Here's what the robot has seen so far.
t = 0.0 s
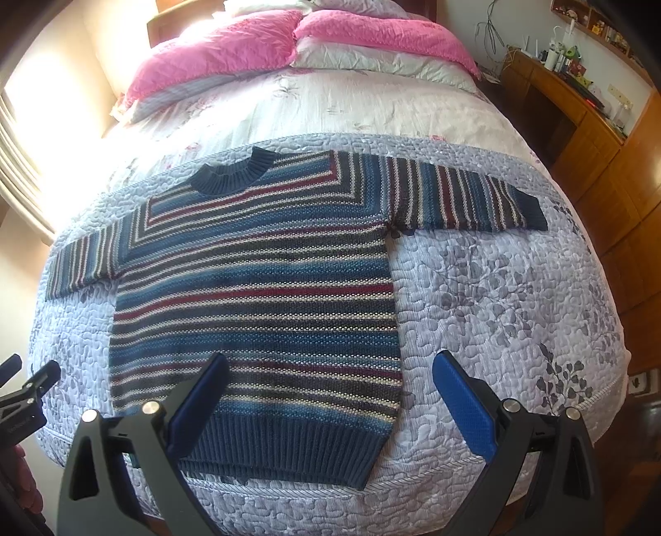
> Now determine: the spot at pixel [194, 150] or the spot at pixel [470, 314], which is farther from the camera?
spot at pixel [194, 150]
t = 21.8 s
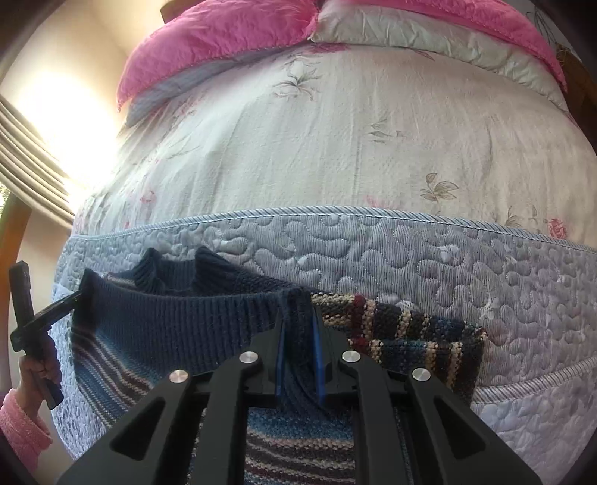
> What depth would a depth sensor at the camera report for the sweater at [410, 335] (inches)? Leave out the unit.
5.8
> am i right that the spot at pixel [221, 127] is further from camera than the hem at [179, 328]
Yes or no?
yes
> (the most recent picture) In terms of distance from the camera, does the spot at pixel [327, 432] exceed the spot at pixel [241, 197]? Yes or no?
no
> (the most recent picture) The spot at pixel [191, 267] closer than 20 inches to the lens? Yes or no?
yes
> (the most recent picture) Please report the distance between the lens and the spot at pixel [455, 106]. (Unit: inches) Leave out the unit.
9.1
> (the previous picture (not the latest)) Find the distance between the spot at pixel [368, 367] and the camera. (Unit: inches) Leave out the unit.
11.9
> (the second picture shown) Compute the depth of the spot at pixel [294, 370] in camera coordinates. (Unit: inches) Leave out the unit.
4.8
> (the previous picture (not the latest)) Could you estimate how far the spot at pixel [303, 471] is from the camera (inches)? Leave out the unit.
10.0
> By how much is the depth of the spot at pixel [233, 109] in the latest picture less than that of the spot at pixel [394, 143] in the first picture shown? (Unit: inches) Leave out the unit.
6.7
